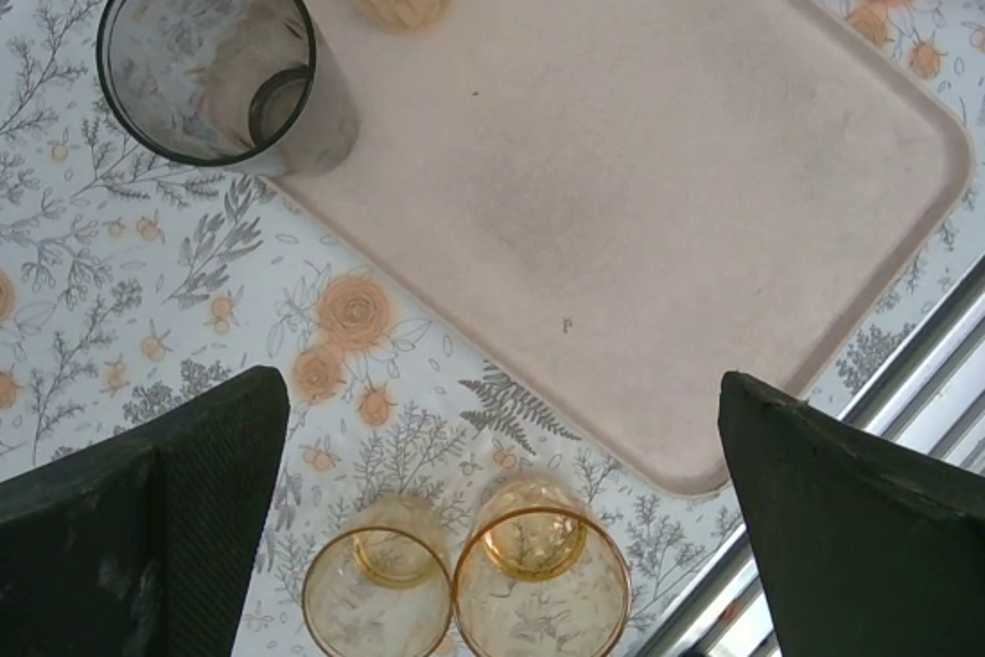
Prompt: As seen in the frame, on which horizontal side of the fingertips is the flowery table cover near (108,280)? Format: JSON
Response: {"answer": "left"}

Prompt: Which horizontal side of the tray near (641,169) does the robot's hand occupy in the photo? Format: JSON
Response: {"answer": "left"}

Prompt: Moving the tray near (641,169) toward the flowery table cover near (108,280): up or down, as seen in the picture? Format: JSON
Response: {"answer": "down"}

